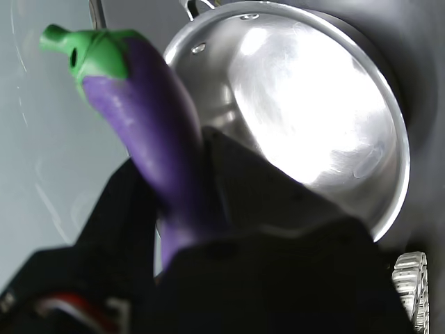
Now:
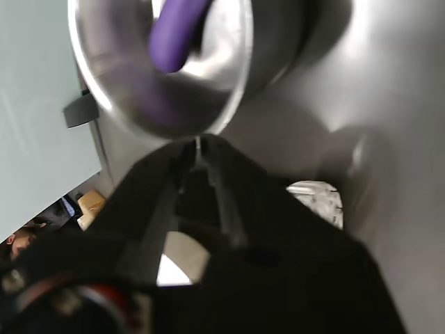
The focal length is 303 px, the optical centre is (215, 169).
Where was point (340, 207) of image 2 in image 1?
[425, 265]
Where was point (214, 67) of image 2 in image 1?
[317, 168]
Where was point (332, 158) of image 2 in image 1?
[420, 230]
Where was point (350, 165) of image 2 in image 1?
[434, 233]
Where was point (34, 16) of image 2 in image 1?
[81, 109]
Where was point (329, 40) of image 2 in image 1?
[421, 137]
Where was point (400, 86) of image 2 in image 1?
out of view
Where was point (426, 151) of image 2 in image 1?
out of view
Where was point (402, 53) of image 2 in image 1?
out of view
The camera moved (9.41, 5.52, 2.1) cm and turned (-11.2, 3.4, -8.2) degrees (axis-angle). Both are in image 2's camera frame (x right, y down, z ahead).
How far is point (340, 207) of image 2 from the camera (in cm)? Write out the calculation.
In image 1: (425, 265)
Lens distortion: too large to triangulate
Depth by eye ≈ 27.4 cm
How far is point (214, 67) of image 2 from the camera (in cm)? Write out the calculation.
In image 1: (317, 168)
Lens distortion: too large to triangulate
Depth by eye ≈ 28.6 cm
